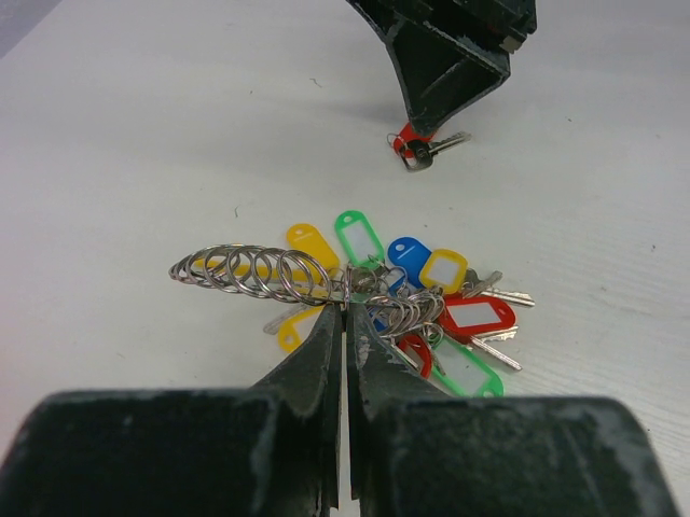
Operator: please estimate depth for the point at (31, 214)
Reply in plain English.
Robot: The point at (31, 214) has a depth from the camera of 34.5 centimetres.
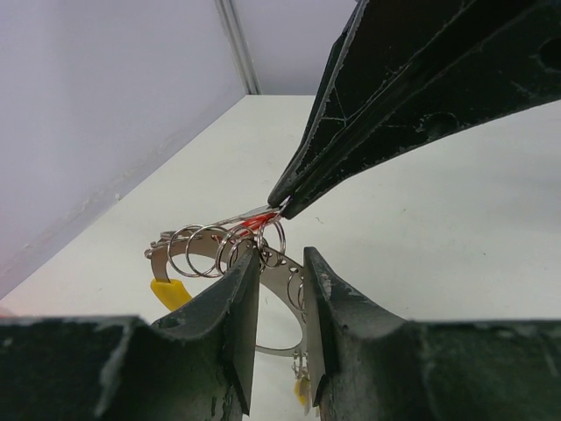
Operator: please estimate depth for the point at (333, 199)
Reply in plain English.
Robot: The point at (333, 199) has a depth from the camera of 49.1 centimetres.
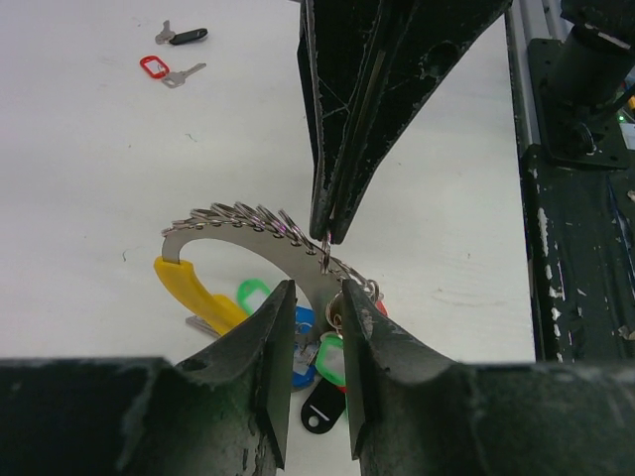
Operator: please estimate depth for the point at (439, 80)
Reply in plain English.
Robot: The point at (439, 80) has a depth from the camera of 10.1 centimetres.
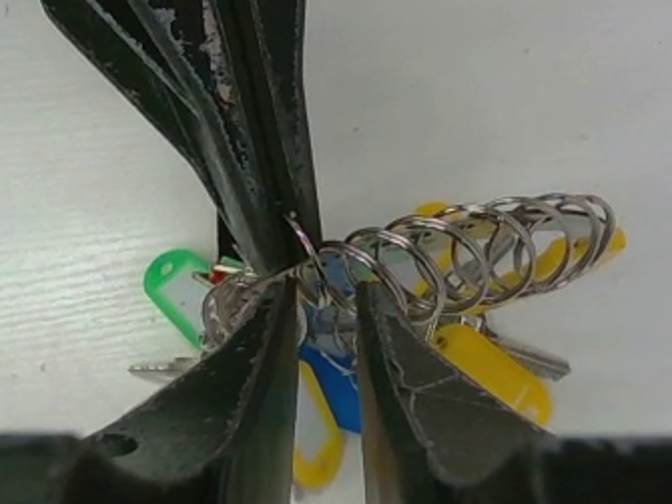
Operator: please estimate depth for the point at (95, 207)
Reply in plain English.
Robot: The point at (95, 207) has a depth from the camera of 28.8 centimetres.
